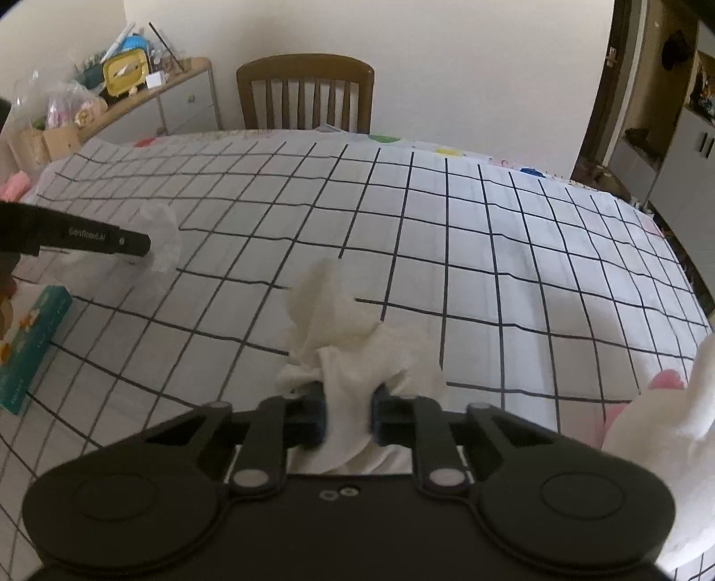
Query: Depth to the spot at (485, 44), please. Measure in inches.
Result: 26.8
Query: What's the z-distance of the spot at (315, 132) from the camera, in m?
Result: 0.383
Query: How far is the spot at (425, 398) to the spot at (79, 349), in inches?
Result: 9.3
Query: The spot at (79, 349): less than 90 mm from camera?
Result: no
